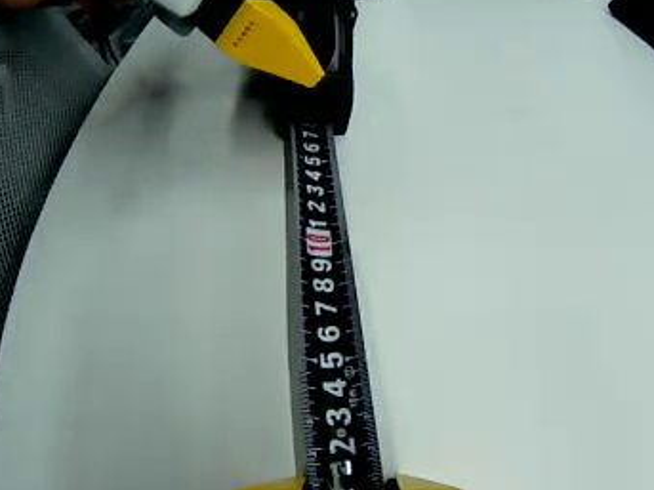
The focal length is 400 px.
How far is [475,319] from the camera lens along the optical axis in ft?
0.496

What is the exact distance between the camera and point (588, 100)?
248 mm

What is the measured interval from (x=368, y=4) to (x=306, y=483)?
381 mm

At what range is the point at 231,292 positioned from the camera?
0.163 metres

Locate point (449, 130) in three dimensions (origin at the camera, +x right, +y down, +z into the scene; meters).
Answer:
(0.069, -0.067, 0.219)

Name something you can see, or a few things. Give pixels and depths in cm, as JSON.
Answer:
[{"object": "blade", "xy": [323, 298], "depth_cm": 14.9}]

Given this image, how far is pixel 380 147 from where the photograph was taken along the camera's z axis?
21.0 cm

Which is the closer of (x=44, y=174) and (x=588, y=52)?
(x=44, y=174)

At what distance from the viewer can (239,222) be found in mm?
184

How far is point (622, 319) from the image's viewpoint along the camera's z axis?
0.147 m

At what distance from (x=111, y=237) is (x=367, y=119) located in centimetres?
15.3

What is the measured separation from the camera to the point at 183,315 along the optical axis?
0.157 meters

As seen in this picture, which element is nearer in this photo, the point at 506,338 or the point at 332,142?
the point at 506,338

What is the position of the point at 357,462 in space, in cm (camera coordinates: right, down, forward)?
(0.9, 6.5, 10.9)

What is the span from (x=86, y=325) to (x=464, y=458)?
0.542ft

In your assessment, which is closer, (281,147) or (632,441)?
(632,441)

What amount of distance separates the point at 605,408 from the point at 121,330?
20.5 cm

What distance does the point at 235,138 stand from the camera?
22.0cm
